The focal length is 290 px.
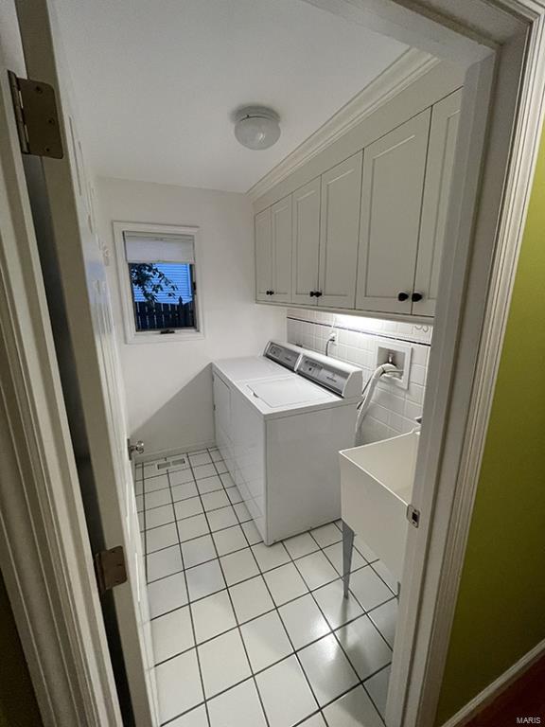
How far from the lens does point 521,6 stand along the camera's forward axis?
0.53 meters

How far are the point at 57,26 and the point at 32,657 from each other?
1.03 metres

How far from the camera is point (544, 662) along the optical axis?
127 cm

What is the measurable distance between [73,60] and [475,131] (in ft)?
4.60

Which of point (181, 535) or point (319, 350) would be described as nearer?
point (181, 535)

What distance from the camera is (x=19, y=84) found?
1.29ft

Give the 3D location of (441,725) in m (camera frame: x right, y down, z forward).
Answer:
(0.61, 1.30, 1.06)

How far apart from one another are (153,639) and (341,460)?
125 centimetres

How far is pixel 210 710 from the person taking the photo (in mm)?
1178

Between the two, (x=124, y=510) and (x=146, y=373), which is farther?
(x=146, y=373)

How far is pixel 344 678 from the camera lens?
4.15 ft

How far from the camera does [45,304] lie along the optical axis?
420mm

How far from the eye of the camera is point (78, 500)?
1.55 ft

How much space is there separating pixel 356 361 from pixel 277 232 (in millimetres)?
1137

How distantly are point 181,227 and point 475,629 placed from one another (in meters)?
2.92

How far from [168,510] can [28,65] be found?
94.8 inches

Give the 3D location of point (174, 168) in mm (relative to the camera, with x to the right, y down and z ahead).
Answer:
(-691, -1372, 2076)

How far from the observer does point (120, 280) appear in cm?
241

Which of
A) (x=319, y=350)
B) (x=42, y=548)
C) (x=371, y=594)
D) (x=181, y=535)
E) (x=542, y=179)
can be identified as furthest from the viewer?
(x=319, y=350)

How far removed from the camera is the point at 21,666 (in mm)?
458

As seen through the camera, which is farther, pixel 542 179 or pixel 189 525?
pixel 189 525

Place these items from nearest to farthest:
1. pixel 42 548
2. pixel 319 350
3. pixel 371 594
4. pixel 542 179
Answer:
pixel 42 548
pixel 542 179
pixel 371 594
pixel 319 350

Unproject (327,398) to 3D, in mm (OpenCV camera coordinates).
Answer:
(358, 223, 1900)
